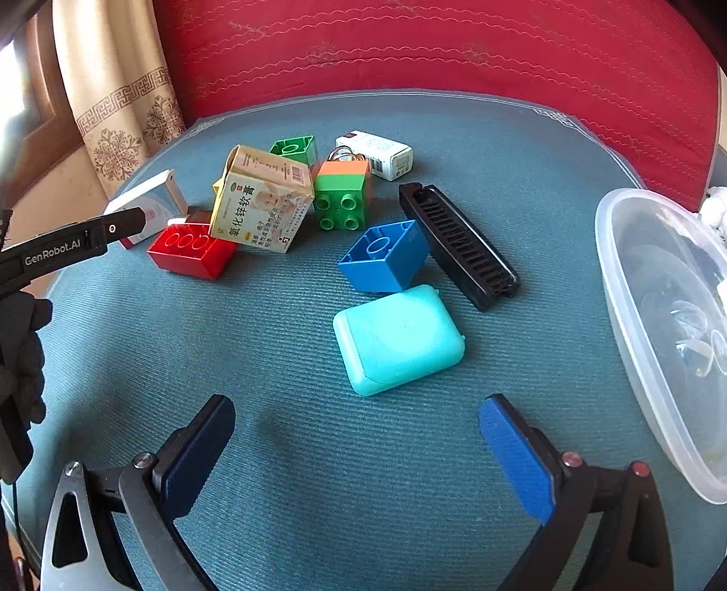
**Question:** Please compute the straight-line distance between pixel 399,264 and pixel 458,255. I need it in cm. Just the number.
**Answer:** 3.6

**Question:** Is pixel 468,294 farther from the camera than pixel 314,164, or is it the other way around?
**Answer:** pixel 314,164

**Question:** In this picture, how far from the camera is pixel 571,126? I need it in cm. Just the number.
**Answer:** 33.3

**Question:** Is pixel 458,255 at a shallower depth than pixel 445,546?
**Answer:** no

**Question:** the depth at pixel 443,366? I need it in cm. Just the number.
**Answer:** 11.4

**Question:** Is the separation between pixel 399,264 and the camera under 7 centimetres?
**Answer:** no

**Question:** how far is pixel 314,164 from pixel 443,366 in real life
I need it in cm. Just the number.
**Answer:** 16.6

